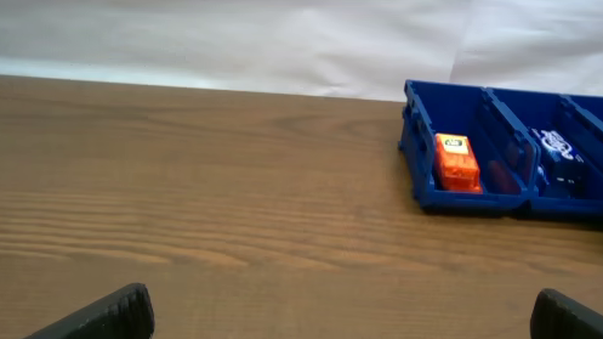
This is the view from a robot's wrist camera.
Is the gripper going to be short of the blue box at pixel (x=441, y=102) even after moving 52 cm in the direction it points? No
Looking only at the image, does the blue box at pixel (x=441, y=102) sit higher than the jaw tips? Yes
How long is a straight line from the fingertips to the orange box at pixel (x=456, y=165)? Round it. 32 cm
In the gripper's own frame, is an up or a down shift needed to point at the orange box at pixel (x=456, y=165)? Down
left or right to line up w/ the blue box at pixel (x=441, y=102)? Right
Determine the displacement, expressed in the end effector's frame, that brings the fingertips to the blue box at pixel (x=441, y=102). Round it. 11 cm to the right; 7 cm down; 41 cm forward
